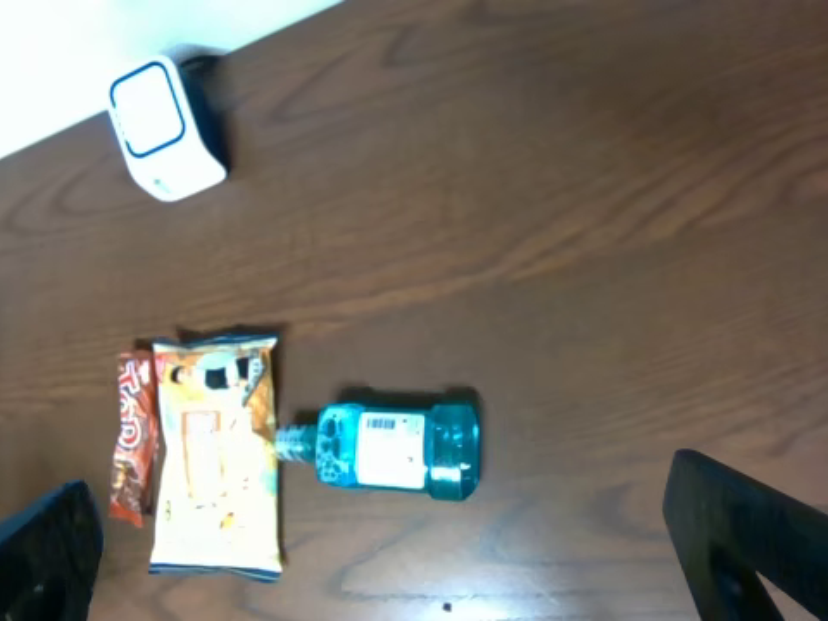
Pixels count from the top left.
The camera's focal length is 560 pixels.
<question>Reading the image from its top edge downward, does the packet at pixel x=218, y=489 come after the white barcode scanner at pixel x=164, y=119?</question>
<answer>yes</answer>
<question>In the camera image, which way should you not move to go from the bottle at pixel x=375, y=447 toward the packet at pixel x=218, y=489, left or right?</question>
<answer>right</answer>
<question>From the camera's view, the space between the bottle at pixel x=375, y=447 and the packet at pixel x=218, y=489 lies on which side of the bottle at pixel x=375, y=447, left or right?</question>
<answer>left</answer>
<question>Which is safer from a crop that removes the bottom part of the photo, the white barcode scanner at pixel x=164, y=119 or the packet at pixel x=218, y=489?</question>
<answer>the white barcode scanner</answer>
